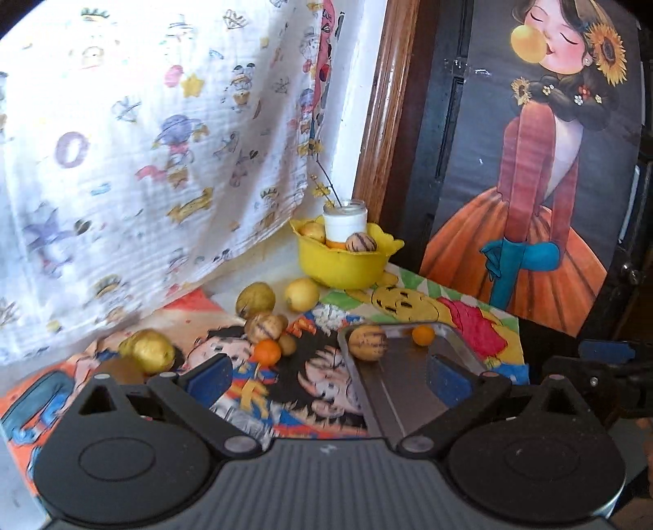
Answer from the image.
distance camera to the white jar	51.9 cm
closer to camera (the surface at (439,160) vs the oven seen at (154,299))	can't see any oven
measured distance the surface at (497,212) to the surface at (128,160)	84.6 cm
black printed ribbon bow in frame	NO
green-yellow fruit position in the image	(255,301)
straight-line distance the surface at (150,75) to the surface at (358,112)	50.9 cm
